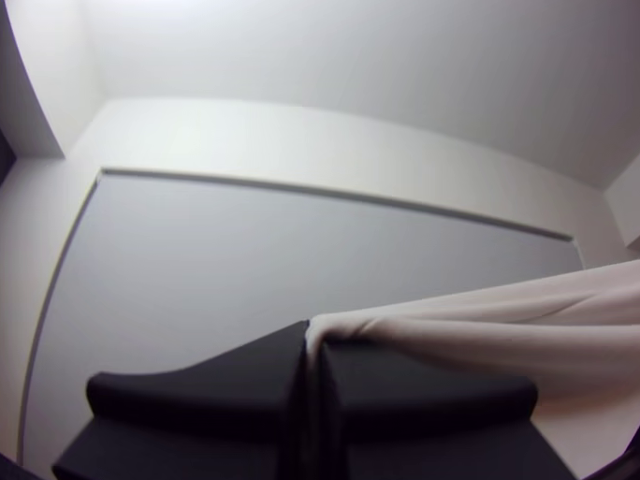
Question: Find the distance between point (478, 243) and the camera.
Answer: Approximately 971 millimeters.

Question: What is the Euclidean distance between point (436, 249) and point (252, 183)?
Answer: It comes to 609 millimeters.

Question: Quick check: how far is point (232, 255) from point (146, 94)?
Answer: About 902 millimeters apart.

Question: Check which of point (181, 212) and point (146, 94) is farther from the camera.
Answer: The farther one is point (146, 94).

